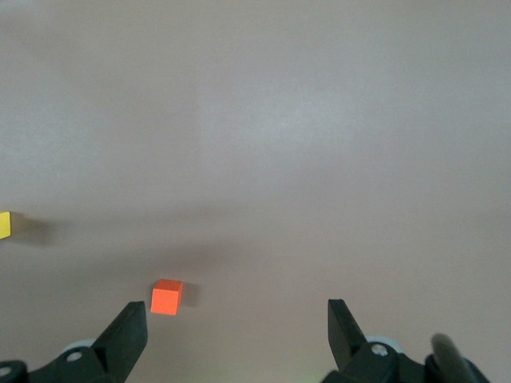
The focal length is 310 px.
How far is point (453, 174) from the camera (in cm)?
64.2
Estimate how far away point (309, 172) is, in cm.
63.0
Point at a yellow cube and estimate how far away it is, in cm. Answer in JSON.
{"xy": [4, 215], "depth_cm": 59.7}
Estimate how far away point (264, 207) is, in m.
0.63
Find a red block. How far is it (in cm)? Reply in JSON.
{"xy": [168, 291], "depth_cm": 59.8}
